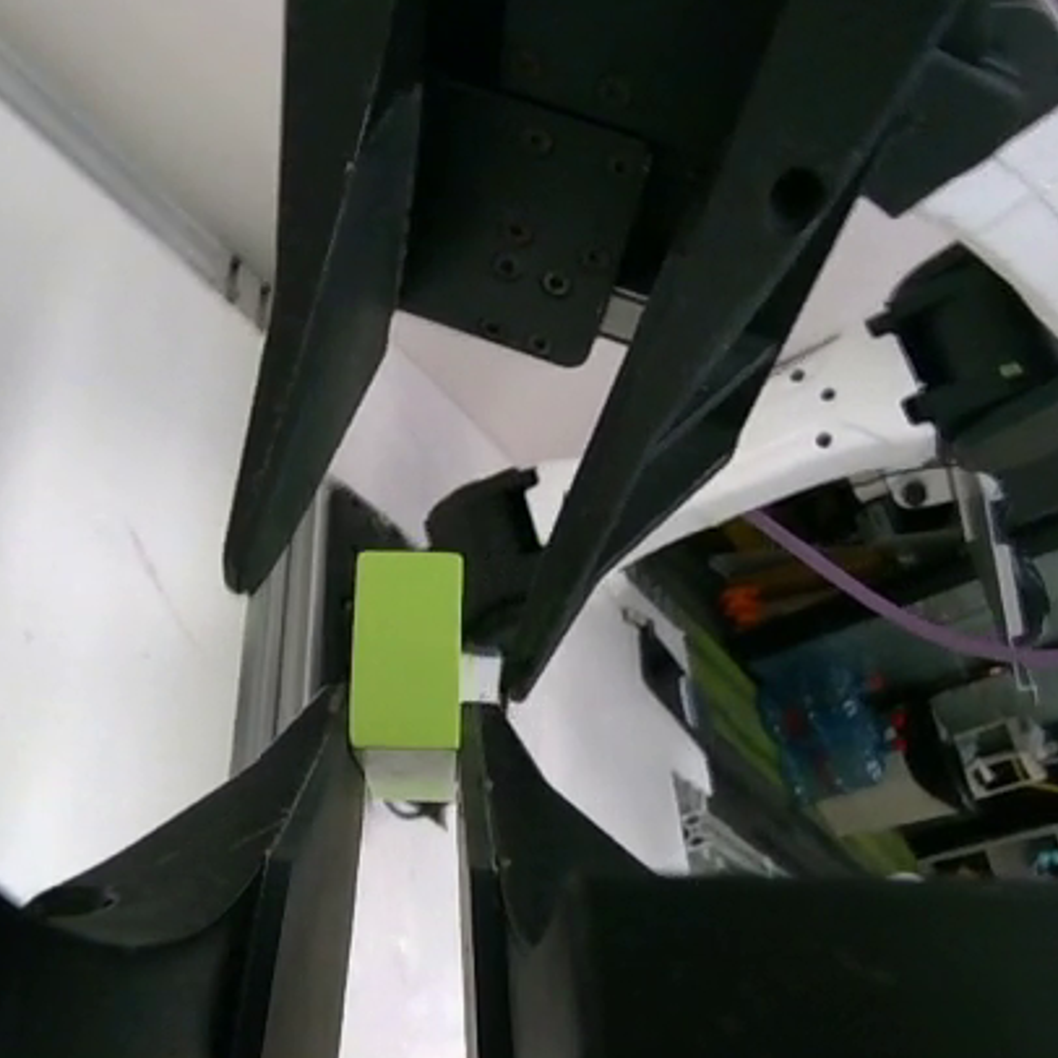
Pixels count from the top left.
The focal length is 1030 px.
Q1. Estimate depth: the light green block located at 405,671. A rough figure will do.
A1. Around 5 in.

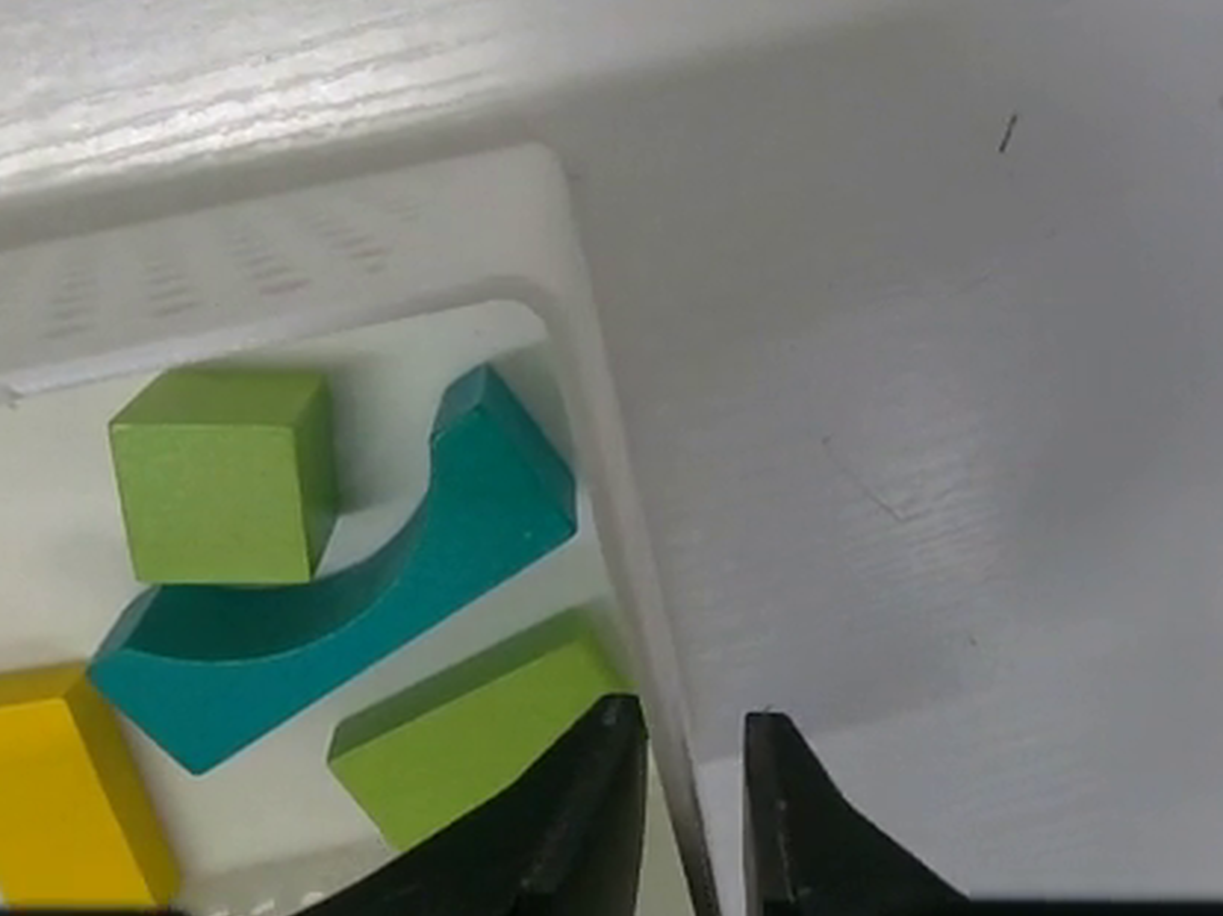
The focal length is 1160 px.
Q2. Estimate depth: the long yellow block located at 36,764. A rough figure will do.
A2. Around 8 in.

